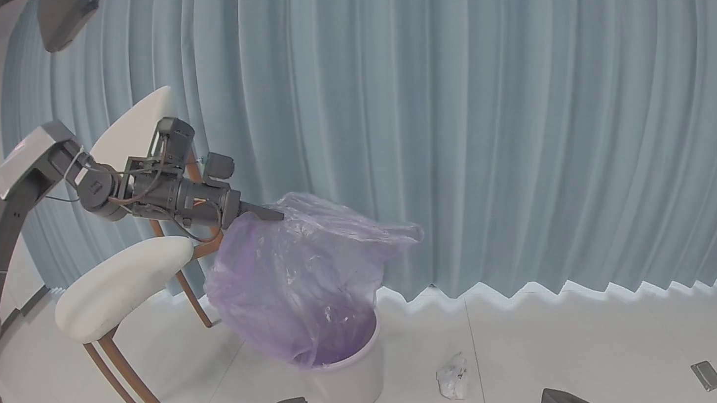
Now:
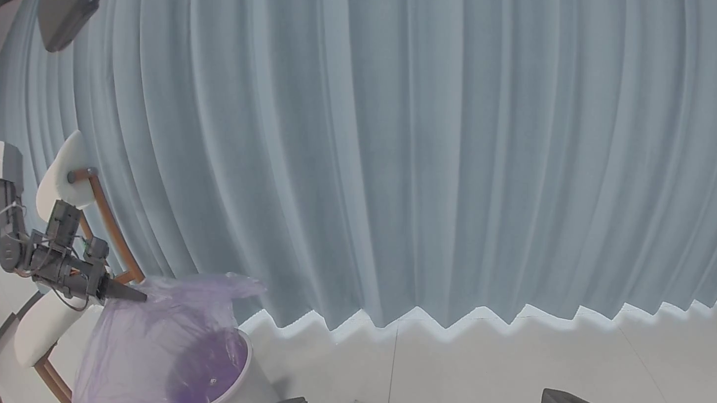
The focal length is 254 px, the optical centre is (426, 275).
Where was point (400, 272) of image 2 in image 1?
[474, 250]
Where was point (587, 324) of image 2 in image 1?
[615, 297]
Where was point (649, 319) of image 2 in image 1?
[662, 294]
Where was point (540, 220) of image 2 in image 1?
[587, 209]
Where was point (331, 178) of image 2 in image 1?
[426, 166]
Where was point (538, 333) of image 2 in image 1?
[578, 304]
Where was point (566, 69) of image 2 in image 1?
[613, 98]
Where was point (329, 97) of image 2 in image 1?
[435, 98]
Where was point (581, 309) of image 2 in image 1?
[610, 284]
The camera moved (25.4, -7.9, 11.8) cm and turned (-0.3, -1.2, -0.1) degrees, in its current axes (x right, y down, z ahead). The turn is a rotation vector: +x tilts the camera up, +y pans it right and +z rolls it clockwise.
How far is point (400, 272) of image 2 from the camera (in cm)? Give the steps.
Match in image 1: (474, 250)
Lens distortion: small
Without the rotation = (474, 250) rotated by (0.3, 1.2, 0.1) degrees = (480, 249)
Disparity in x = 480 − 400 = 80 px
Pixels from centre = 480 − 426 = 54 px
Depth = (focal length × move right − pixels from centre × move ahead) / disparity = (254 × 25.4 − 54 × 11.8) / 80 = (6451.6 − 637.2) / 80 = 5814.4 / 80 = 72.7 cm
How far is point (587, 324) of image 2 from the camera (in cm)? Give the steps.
Match in image 1: (615, 297)
Lens distortion: too large to triangulate
Estimated depth ≈ 76.1 cm
